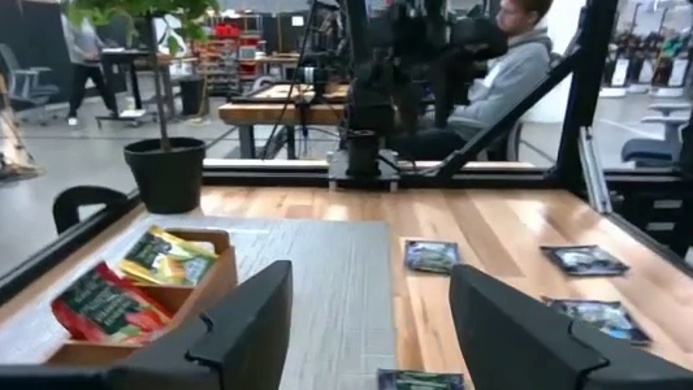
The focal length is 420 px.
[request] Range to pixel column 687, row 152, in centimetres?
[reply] The camera is 76.2 centimetres from pixel column 687, row 152.
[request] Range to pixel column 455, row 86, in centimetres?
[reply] The camera is 48.7 centimetres from pixel column 455, row 86.
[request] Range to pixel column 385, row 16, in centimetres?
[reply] The camera is 46.2 centimetres from pixel column 385, row 16.
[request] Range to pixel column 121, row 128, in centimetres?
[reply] The camera is 503.7 centimetres from pixel column 121, row 128.
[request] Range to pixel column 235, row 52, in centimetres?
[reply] The camera is 471.9 centimetres from pixel column 235, row 52.
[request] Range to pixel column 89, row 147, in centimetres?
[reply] The camera is 456.1 centimetres from pixel column 89, row 147.
